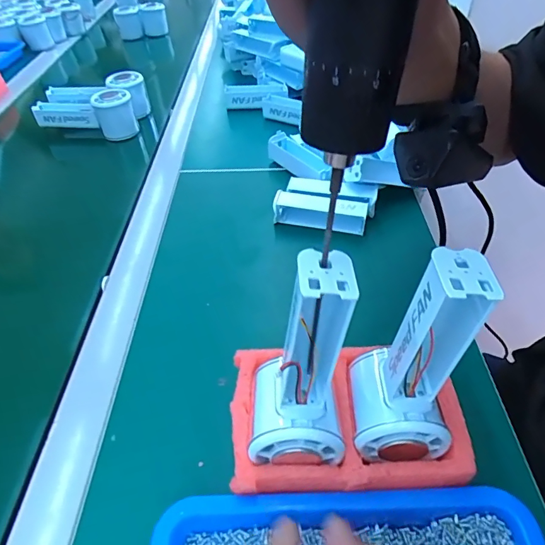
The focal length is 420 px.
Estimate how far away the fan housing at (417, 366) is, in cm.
23.3
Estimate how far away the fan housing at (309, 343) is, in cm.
22.4
